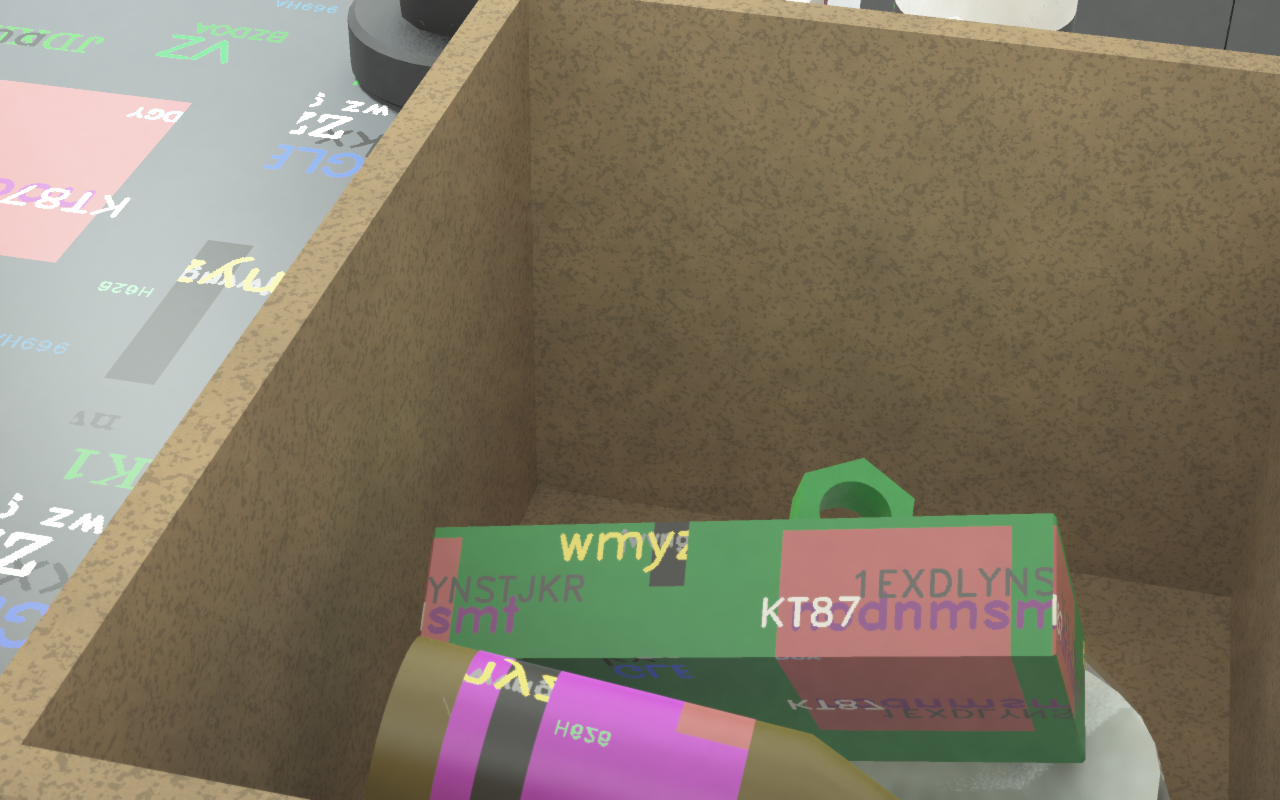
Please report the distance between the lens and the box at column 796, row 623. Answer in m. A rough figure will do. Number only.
0.53

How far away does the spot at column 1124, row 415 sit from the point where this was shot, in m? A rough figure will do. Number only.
0.76

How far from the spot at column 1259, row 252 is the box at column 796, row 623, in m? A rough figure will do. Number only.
0.27

